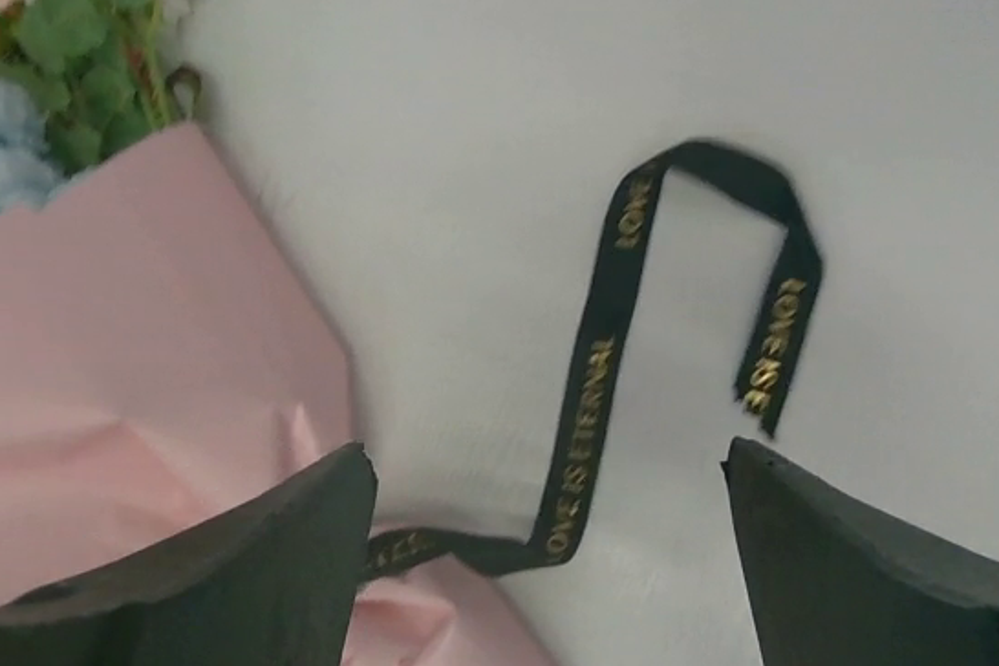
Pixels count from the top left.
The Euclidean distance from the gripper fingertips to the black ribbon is 24.5 cm.
